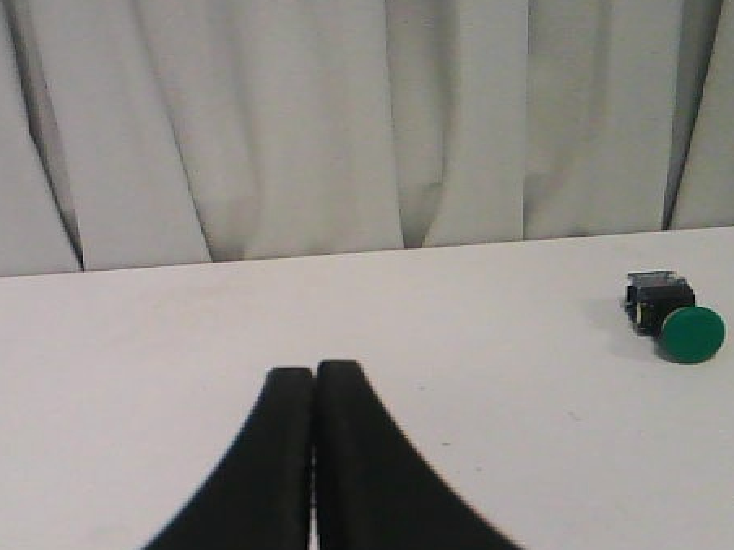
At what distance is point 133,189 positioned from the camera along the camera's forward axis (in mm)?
650

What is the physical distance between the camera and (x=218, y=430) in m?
0.481

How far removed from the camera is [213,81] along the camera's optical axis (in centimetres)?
60.9

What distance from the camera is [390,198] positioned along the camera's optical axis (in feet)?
2.172

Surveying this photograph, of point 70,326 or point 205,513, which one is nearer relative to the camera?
point 205,513

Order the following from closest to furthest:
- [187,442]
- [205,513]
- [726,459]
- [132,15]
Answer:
[205,513] < [726,459] < [187,442] < [132,15]

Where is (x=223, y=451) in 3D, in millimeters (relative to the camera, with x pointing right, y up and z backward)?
(-83, -102, -464)

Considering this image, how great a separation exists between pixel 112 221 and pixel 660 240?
0.461 metres

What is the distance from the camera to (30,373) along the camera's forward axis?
0.553 metres

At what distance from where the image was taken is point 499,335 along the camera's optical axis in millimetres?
560

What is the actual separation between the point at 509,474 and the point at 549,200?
30.8cm

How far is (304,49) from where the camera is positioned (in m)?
0.594

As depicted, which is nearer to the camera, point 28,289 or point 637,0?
point 637,0

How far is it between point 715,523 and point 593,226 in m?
0.337

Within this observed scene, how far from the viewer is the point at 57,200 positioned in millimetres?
660

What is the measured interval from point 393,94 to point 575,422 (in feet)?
0.968

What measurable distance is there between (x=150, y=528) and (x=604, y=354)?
301 mm

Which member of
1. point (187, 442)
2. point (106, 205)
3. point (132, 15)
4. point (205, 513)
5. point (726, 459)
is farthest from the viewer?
point (106, 205)

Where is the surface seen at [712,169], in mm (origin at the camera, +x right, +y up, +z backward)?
(280, 86, -662)

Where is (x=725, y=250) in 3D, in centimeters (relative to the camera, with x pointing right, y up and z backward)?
(28.9, 2.0, -66.3)

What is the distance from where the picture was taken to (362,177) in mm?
651

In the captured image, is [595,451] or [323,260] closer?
[595,451]

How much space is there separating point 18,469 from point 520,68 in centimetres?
44.2
